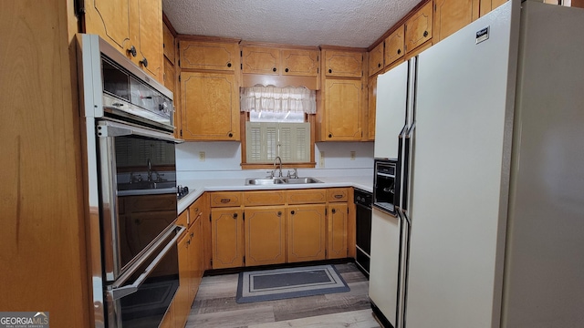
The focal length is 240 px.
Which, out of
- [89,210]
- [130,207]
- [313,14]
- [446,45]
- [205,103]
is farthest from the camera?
[205,103]

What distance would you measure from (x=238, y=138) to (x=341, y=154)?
1348 mm

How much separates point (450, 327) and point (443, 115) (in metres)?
0.98

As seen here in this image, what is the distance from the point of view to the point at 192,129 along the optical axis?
253 centimetres

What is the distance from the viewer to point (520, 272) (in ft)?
3.06

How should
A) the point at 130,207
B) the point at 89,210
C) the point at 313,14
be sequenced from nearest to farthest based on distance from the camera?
the point at 89,210
the point at 130,207
the point at 313,14

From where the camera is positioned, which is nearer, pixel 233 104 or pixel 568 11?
pixel 568 11

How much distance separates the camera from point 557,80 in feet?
2.96

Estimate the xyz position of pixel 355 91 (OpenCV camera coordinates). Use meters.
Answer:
(0.74, -0.85, 2.82)

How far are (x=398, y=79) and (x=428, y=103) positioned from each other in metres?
0.31

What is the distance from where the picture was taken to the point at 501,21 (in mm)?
873

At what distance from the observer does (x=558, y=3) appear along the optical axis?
105 cm

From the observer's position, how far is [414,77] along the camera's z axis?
132 cm

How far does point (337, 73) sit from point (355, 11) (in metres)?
0.77

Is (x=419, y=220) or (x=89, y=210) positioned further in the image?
(x=419, y=220)

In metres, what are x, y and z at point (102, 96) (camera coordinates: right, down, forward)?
(-0.50, -0.18, 0.64)

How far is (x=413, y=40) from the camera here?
2064 mm

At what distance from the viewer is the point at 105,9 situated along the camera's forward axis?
0.77m

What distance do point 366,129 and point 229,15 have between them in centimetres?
186

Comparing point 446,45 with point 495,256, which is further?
point 446,45

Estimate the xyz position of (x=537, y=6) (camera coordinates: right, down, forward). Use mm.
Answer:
(891, -570, 870)

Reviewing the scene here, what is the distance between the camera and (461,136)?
1042mm

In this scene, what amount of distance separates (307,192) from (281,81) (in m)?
1.27
